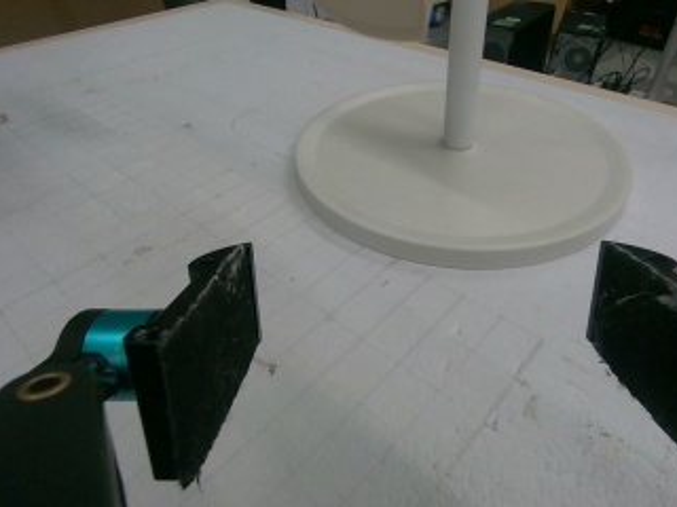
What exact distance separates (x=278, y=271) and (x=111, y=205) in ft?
0.40

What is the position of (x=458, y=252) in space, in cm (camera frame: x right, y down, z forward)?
(5.8, 0.0, 21.8)

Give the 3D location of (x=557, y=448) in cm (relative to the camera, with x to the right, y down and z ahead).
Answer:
(7.6, 6.8, 15.2)

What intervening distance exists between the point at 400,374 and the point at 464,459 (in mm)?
39

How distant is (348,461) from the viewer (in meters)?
0.16

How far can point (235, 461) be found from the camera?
159mm

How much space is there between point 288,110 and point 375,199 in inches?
6.18

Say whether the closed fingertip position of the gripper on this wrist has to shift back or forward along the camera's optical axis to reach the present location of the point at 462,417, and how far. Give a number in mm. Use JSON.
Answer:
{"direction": "forward", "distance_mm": 53}

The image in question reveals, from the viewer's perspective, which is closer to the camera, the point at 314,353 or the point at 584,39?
the point at 314,353

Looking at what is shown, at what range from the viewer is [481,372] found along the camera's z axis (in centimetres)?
17.7

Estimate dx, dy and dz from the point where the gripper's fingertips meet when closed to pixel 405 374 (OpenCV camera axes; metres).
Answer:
(0.008, 0.042, 0.068)

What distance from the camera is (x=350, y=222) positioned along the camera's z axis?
239 millimetres

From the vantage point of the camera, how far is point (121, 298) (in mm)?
222

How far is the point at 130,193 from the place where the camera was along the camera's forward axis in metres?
0.29

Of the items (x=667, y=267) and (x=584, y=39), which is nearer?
(x=667, y=267)

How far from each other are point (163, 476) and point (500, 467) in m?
0.12

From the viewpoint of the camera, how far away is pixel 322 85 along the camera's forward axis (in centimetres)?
40.5

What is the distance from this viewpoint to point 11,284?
9.26 inches

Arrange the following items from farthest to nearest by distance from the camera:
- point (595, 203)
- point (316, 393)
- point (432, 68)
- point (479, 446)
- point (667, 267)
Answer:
point (432, 68) > point (595, 203) > point (316, 393) > point (479, 446) > point (667, 267)

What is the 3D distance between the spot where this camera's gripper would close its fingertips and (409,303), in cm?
9.8

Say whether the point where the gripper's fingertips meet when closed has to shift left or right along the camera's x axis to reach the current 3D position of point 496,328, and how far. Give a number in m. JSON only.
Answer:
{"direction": "right", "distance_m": 0.050}

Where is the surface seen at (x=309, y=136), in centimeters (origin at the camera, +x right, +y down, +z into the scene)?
(-1.8, -7.8, 30.8)

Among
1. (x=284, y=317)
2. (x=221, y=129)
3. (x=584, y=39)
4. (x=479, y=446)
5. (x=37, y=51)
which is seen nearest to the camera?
(x=479, y=446)

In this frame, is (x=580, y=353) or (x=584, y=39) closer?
(x=580, y=353)

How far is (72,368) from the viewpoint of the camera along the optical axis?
0.07 m

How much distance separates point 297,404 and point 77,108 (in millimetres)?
342

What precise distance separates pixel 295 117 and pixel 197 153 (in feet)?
0.27
